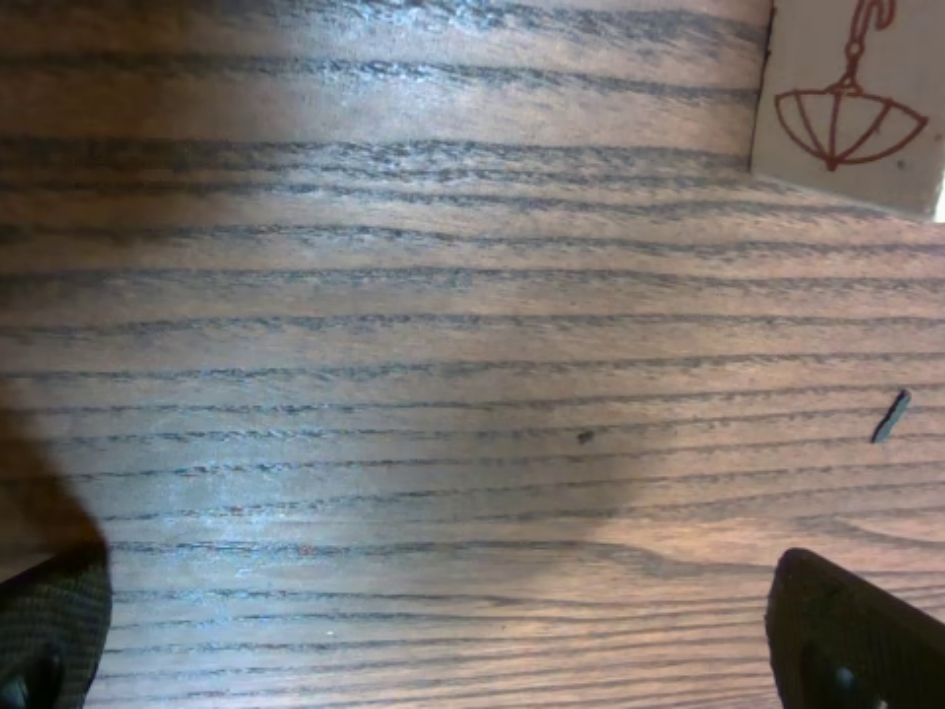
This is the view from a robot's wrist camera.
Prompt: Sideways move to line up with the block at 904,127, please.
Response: Roughly 5.7 cm to the right for the block at 904,127.

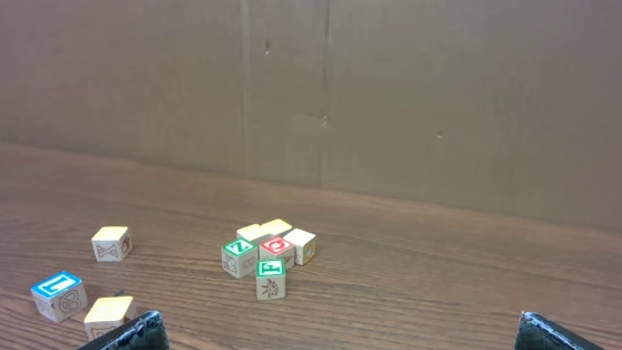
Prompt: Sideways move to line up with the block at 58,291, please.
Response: Roughly 26.3 cm to the left for the block at 58,291.

